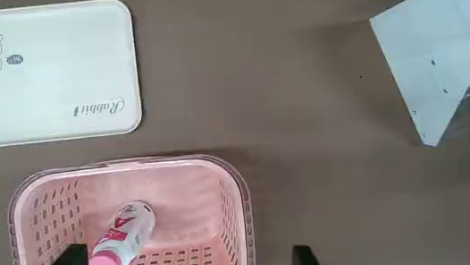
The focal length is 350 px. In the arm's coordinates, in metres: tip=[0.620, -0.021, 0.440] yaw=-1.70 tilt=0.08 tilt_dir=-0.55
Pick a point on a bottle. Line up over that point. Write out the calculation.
Bottle: at (121, 244)
Where the gripper would land: (200, 166)
Error right in the picture ≈ -0.098 m
Error up in the picture ≈ -0.097 m
Picture right, in the arm's axes = (cos(yaw), sin(yaw)) = (cos(-1.70), sin(-1.70)) = (-0.129, -0.992)
Picture up, in the arm's axes = (-sin(yaw), cos(yaw)) = (0.992, -0.129)
Move = error right × picture right + error up × picture up = -0.098 × (-0.129, -0.992) + (-0.097) × (0.992, -0.129) = (-0.084, 0.110) m
Goal = tip + move = (0.620, -0.021) + (-0.084, 0.110) = (0.536, 0.089) m
Distance to move = √((-0.084)² + 0.110²) = 0.138 m
Lined up already (within 0.02 m)? 0.138 ≥ 0.02, so no
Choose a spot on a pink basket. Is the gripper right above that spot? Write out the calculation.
Pink basket: at (196, 262)
Where the gripper would land: (200, 166)
Error right in the picture ≈ -0.009 m
Error up in the picture ≈ -0.166 m
Picture right, in the arm's axes = (cos(yaw), sin(yaw)) = (cos(-1.70), sin(-1.70)) = (-0.129, -0.992)
Picture up, in the arm's axes = (-sin(yaw), cos(yaw)) = (0.992, -0.129)
Move = error right × picture right + error up × picture up = -0.009 × (-0.129, -0.992) + (-0.166) × (0.992, -0.129) = (-0.164, 0.030) m
Goal = tip + move = (0.620, -0.021) + (-0.164, 0.030) = (0.456, 0.009) m
Distance to move = √((-0.164)² + 0.030²) = 0.167 m
Lined up (within 0.02 m)? 0.167 ≥ 0.02, so no
